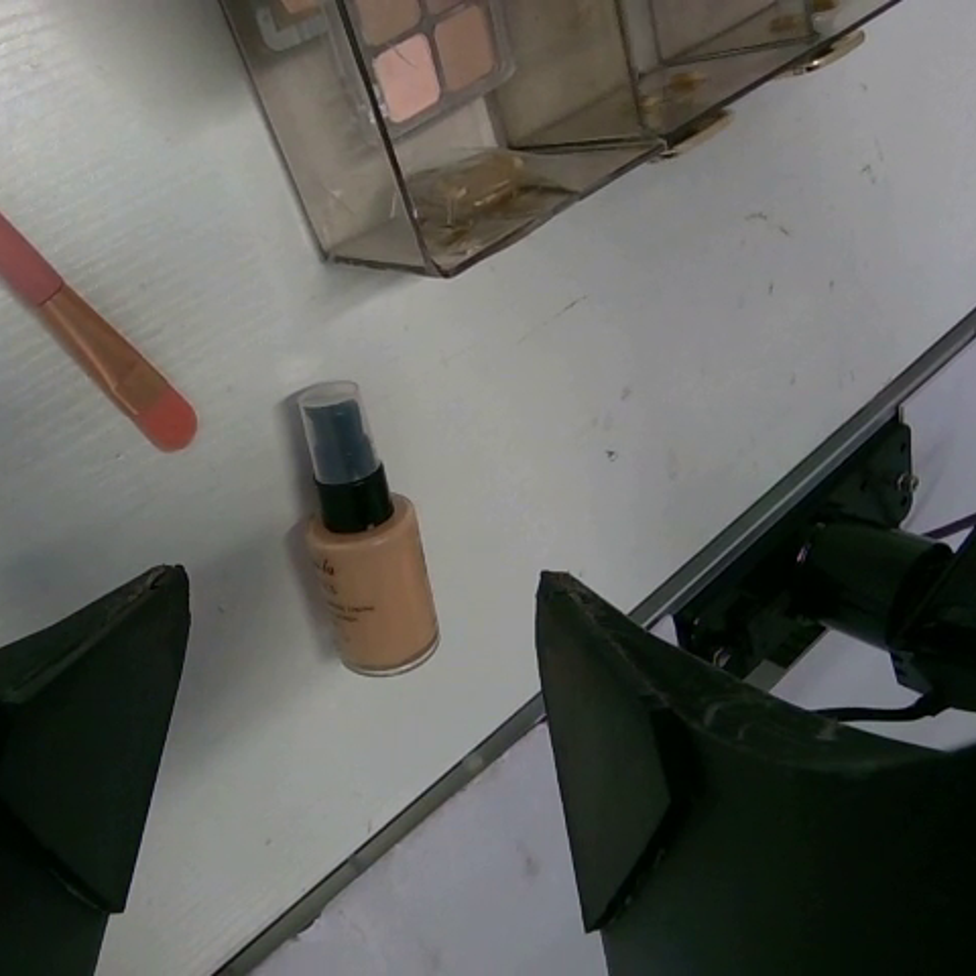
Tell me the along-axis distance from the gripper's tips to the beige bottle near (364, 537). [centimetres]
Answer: 6.4 centimetres in the pointing direction.
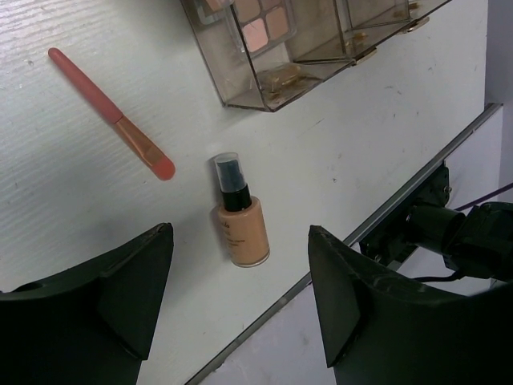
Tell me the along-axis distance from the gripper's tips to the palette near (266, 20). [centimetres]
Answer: 16.2 centimetres in the pointing direction.
